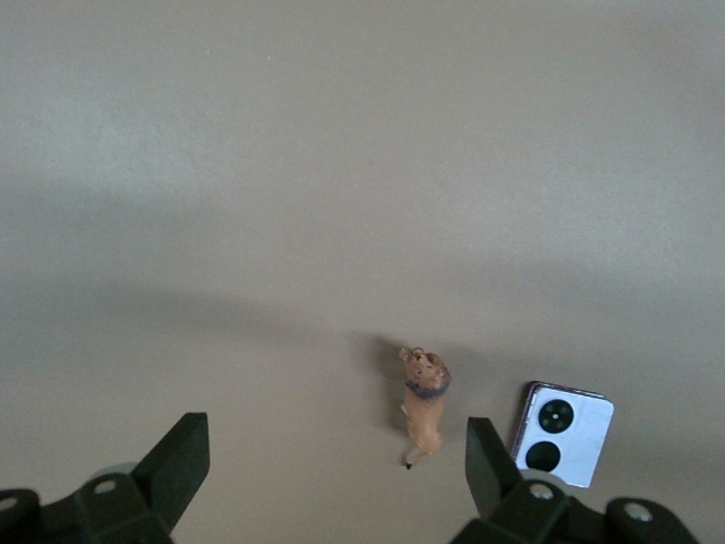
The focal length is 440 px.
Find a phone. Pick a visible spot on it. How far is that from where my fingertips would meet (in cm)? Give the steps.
Where the fingertips would meet: pixel (338, 443), depth ≈ 16.4 cm
Phone: pixel (564, 419), depth ≈ 38.0 cm
Ahead = object depth - fingertip depth = 38.0 - 16.4 = 21.6 cm
Right of the fingertips ≈ 18.3 cm
Down from the fingertips ≈ 6.2 cm
Total distance = sqrt(ahead^2 + right^2 + down^2) = sqrt(21.6^2 + 18.3^2 + 6.2^2) = 29.0 cm
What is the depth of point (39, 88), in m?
0.345
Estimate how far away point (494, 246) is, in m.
0.372
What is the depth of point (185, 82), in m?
0.347
